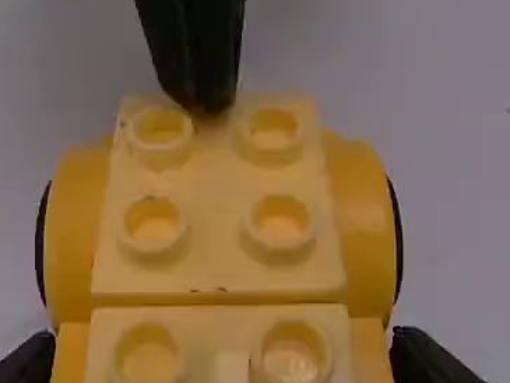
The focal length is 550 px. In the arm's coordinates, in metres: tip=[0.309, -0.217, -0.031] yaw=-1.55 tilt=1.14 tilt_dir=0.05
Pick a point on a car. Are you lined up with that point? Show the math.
Car: at (220, 241)
Going straight down, the gripper lands at: (228, 361)
Gap right in the picture ≈ 0.001 m
Gap up in the picture ≈ 0.004 m
Picture right, in the arm's axes = (cos(yaw), sin(yaw)) = (cos(-1.55), sin(-1.55)) = (0.021, -1.000)
Picture up, in the arm's axes = (-sin(yaw), cos(yaw)) = (1.000, 0.021)
Move = gap right × picture right + gap up × picture up = 0.001 × (0.021, -1.000) + 0.004 × (1.000, 0.021) = (0.004, -0.001) m
Goal = tip + move = (0.309, -0.217) + (0.004, -0.001) = (0.313, -0.218) m
Distance to move = √(0.004² + (-0.001)²) = 0.004 m
Lined up (within 0.02 m)? 0.004 < 0.02, so yes
